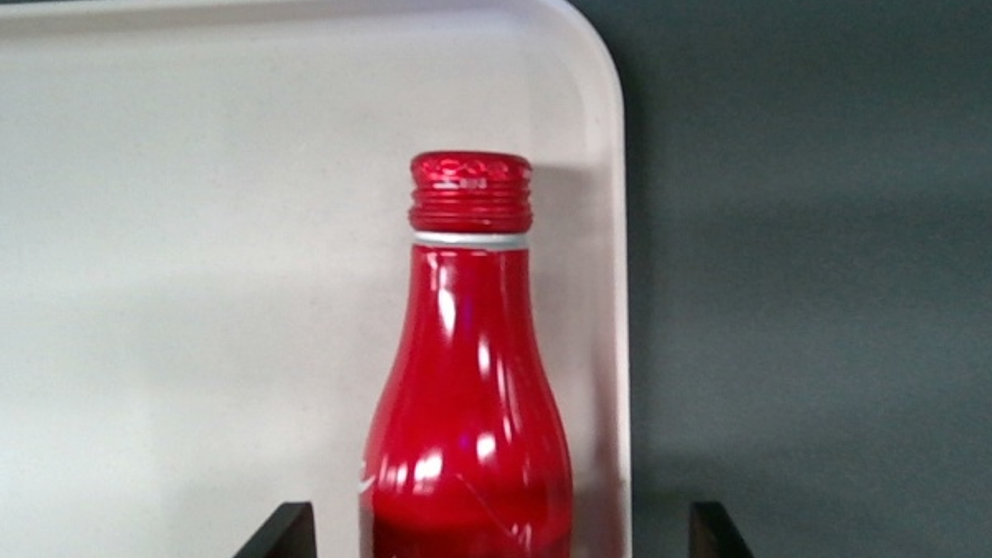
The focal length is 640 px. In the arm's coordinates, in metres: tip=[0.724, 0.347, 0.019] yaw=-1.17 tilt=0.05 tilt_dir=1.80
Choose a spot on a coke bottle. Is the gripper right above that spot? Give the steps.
Coke bottle: pixel (467, 461)
Spot straight below the gripper: (495, 514)
Gap right in the image ≈ -0.004 m
Gap up in the image ≈ 0.019 m
Image right, in the arm's axes = (cos(yaw), sin(yaw)) = (cos(-1.17), sin(-1.17)) = (0.390, -0.921)
Image up, in the arm's axes = (-sin(yaw), cos(yaw)) = (0.921, 0.390)
Move = gap right × image right + gap up × image up = -0.004 × (0.390, -0.921) + 0.019 × (0.921, 0.390) = (0.016, 0.011) m
Target = tip + move = (0.724, 0.347) + (0.016, 0.011) = (0.740, 0.358) m
Distance to move = √(0.016² + 0.011²) = 0.019 m
Lined up (within 0.02 m)? 0.019 < 0.02, so yes
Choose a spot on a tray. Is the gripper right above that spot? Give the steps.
Tray: pixel (215, 246)
Spot straight below the gripper: (495, 514)
Gap right in the image ≈ -0.084 m
Gap up in the image ≈ 0.065 m
Image right, in the arm's axes = (cos(yaw), sin(yaw)) = (cos(-1.17), sin(-1.17)) = (0.390, -0.921)
Image up, in the arm's axes = (-sin(yaw), cos(yaw)) = (0.921, 0.390)
Move = gap right × image right + gap up × image up = -0.084 × (0.390, -0.921) + 0.065 × (0.921, 0.390) = (0.027, 0.103) m
Target = tip + move = (0.724, 0.347) + (0.027, 0.103) = (0.751, 0.450) m
Distance to move = √(0.027² + 0.103²) = 0.106 m
Lined up (within 0.02 m)? 0.106 ≥ 0.02, so no
